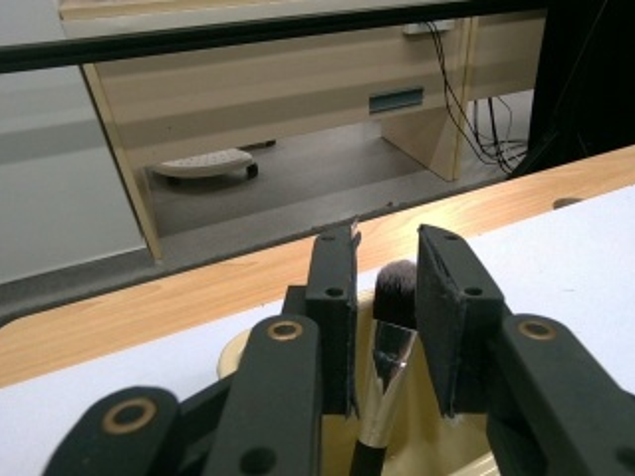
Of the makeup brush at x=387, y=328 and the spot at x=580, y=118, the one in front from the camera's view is the makeup brush at x=387, y=328.
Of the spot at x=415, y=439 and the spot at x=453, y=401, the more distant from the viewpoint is the spot at x=415, y=439.
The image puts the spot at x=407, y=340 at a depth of 15.4 centimeters.
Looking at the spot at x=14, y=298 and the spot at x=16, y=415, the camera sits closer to the spot at x=16, y=415.
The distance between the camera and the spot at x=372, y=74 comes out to 136.8 centimeters.
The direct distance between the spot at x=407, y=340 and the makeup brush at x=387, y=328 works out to 0.9 centimeters.
